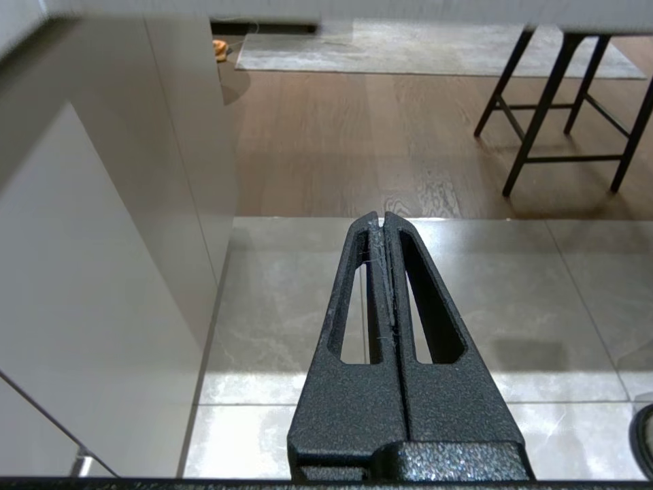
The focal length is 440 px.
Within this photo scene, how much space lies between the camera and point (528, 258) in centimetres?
131.4

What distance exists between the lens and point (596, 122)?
188.8 cm

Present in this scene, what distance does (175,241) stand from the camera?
77.9 cm

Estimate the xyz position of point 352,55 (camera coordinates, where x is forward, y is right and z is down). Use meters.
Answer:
(2.308, 0.139, -0.986)

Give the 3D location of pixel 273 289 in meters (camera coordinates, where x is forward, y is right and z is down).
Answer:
(1.223, -0.144, 0.125)

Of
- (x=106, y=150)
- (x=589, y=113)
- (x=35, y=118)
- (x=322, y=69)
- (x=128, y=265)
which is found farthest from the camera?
(x=322, y=69)

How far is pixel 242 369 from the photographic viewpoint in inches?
41.52

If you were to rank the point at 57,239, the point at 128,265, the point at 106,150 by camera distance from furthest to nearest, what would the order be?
1. the point at 128,265
2. the point at 106,150
3. the point at 57,239

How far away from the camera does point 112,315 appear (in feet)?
1.825

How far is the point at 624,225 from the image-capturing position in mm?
1421

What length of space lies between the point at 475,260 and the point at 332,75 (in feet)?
4.260

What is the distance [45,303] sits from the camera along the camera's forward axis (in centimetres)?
42.2

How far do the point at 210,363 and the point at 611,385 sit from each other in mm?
968

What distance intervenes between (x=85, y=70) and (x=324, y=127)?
140.4 cm

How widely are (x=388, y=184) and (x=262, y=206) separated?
0.448 meters

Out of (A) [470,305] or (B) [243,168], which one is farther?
(B) [243,168]

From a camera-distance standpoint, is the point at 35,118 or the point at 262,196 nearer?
the point at 35,118

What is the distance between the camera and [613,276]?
126.3cm

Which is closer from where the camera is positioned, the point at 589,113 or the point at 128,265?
the point at 128,265

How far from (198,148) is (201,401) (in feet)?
1.838

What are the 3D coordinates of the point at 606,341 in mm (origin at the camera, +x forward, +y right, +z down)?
(1109, 730, 251)

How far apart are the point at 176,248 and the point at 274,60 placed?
1.752m

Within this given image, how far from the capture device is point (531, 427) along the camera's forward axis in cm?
94.6
